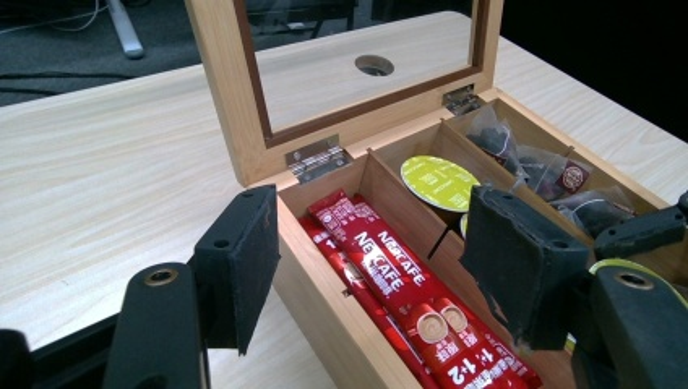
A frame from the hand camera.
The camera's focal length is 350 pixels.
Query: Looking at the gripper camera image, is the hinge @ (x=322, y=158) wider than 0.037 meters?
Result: no
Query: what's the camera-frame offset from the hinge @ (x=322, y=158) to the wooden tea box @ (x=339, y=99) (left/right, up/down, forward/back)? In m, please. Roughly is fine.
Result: right 0.01 meters, up 0.04 meters and forward 0.01 meters
